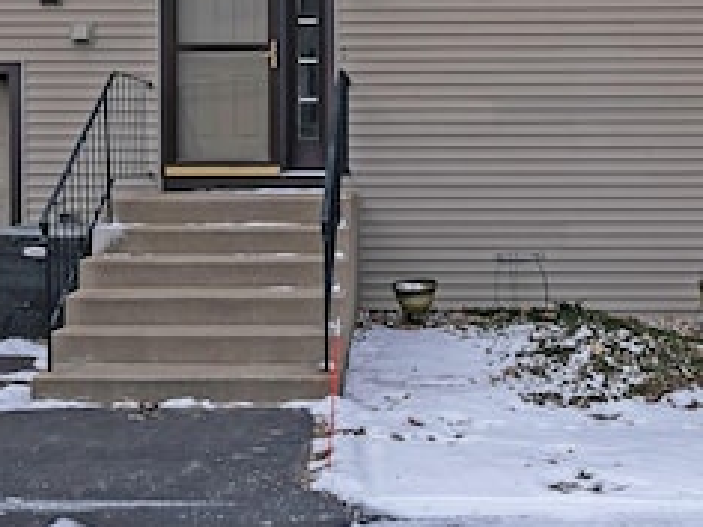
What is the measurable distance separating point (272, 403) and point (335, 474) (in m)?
1.09

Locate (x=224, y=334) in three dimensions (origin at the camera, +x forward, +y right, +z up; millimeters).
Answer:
(5913, -674, -375)

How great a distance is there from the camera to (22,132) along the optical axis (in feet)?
26.2

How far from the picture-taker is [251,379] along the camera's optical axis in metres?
5.65

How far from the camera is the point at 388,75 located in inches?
306

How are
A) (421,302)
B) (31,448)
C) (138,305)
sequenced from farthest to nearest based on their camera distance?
(421,302) > (138,305) > (31,448)

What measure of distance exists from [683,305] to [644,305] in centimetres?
28

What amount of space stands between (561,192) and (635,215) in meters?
0.57

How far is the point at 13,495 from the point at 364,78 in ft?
14.0

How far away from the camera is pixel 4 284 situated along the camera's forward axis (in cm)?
734

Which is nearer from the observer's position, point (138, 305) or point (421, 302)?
point (138, 305)

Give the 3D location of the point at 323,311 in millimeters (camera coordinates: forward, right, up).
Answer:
(6172, -156, -260)

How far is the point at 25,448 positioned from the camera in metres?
5.03

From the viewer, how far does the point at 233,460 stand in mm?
4819

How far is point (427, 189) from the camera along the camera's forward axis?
792 centimetres

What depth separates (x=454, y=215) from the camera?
7.93m

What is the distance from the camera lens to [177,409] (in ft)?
18.3

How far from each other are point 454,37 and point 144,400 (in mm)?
3584

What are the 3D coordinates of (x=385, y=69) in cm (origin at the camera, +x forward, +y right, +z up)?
(778, 25, 139)

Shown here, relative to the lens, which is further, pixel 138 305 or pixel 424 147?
pixel 424 147

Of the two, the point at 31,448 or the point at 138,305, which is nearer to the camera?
the point at 31,448

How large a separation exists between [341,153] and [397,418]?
7.81ft

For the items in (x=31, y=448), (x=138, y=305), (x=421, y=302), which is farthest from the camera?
(x=421, y=302)
